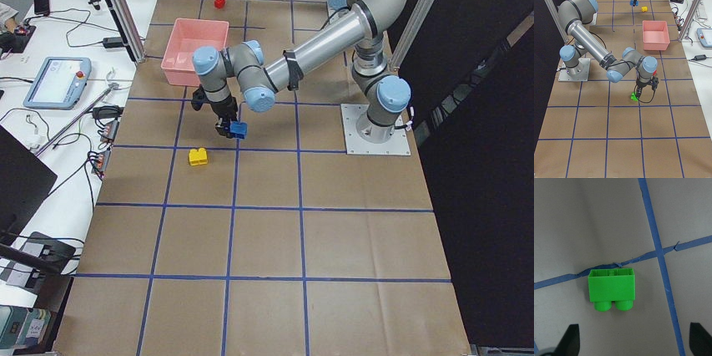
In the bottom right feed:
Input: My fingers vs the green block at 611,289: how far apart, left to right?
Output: left: 24 millimeters
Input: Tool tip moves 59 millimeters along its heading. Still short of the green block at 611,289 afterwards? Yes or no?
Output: yes
